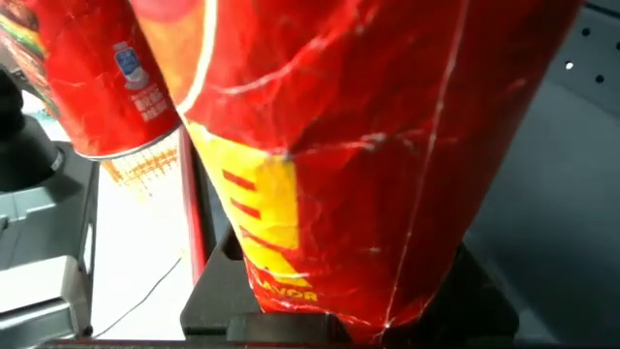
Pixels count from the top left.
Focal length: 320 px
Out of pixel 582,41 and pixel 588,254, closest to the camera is pixel 588,254.
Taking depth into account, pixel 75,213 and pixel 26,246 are 5.6 centimetres apart.
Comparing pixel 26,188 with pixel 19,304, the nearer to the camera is pixel 19,304.
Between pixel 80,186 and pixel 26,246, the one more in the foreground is pixel 26,246.
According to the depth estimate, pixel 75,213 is 39.8 centimetres from the camera.
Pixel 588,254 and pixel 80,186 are 52.9 centimetres apart.
